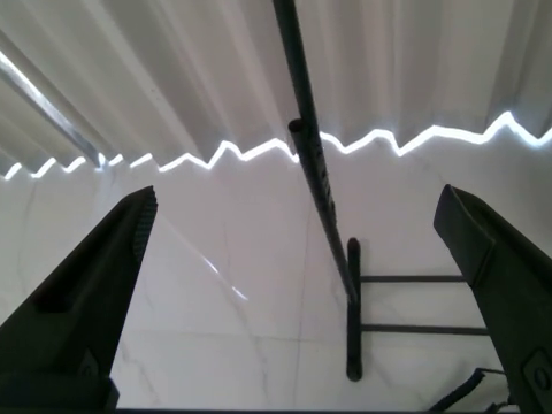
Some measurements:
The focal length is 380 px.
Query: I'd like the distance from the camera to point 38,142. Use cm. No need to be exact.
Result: Point 38,142 sits 160 centimeters from the camera.
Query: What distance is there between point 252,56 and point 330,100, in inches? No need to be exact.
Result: Point 252,56 and point 330,100 are 13 inches apart.
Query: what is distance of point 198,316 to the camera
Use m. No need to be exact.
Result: From the viewpoint of this photo, point 198,316 is 1.17 meters away.
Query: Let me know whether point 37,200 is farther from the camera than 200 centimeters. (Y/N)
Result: N.
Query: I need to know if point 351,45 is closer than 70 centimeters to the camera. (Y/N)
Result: N.
